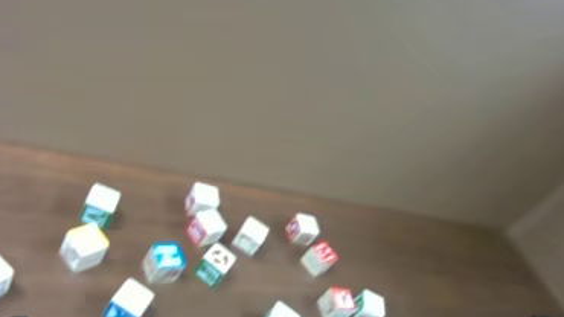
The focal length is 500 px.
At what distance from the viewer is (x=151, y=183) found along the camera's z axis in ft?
2.024

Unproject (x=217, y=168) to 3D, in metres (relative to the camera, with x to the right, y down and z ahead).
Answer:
(-0.089, 0.014, 0.677)

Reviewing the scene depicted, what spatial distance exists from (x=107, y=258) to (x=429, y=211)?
617mm

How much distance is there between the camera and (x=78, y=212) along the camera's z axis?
52.9 cm

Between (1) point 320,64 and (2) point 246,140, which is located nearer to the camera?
(1) point 320,64

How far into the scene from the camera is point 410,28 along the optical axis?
604 mm

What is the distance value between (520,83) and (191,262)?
0.547 m

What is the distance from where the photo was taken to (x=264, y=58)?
1.879 feet

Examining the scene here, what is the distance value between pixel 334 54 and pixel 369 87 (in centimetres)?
8.4

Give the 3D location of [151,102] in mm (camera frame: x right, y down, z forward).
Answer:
(-150, -64, 570)

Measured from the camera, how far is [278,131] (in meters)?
0.665

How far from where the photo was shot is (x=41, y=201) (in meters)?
0.515

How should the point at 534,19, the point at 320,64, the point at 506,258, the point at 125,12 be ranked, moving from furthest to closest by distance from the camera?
the point at 506,258 → the point at 534,19 → the point at 320,64 → the point at 125,12

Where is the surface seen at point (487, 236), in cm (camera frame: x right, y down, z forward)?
(41.6, 16.0, 100.0)

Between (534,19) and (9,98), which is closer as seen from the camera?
(9,98)

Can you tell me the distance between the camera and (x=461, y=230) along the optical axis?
0.960 metres

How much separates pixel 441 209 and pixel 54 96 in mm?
701

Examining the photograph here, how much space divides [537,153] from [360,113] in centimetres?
41.7

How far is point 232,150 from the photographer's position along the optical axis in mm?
663

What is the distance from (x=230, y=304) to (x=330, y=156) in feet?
0.917

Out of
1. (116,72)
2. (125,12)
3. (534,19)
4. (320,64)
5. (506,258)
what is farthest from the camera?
(506,258)

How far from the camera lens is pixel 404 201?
34.51 inches

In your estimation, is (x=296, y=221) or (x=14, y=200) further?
(x=296, y=221)
